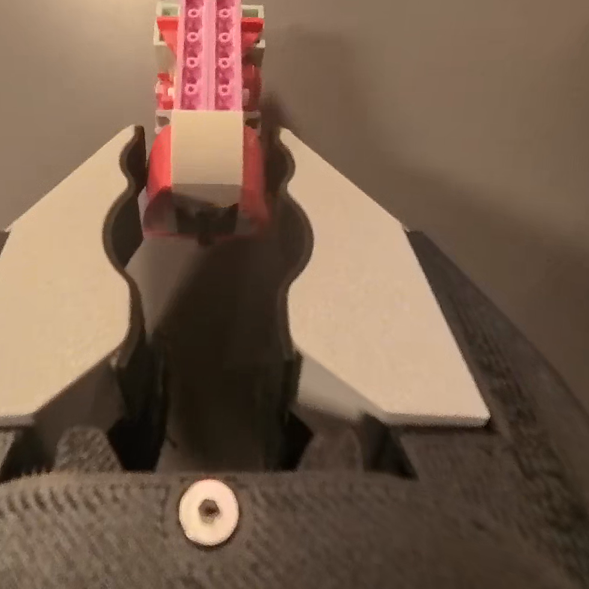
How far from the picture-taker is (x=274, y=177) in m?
0.127

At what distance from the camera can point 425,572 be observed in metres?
0.056

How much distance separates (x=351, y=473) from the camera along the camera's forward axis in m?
0.062

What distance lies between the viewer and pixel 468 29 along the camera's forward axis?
162 mm

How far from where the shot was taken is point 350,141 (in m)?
0.155

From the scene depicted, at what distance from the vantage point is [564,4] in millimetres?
165

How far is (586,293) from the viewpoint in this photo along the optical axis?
0.513ft

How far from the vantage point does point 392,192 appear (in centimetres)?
15.5

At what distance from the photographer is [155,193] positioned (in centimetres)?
10.5

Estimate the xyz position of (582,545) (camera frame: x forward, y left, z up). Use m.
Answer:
(0.065, -0.029, -0.024)

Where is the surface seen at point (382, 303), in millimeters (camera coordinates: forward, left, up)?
(85, -13, 0)
